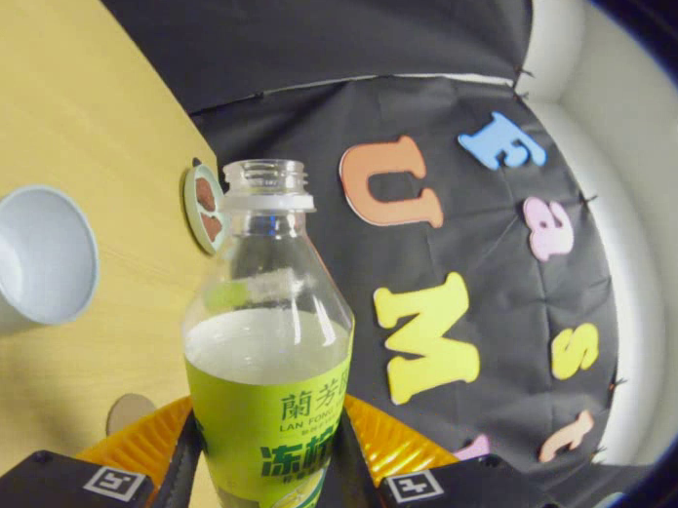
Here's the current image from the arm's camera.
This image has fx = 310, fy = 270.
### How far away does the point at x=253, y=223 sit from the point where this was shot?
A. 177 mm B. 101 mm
B

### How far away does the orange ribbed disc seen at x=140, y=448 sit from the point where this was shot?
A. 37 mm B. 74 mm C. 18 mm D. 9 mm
B

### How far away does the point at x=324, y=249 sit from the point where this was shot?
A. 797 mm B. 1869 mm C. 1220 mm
A

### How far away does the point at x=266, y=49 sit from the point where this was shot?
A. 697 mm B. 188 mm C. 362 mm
A

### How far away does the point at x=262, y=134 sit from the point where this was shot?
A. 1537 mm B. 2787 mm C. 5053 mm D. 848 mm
D

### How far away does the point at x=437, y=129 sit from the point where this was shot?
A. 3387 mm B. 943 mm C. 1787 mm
B

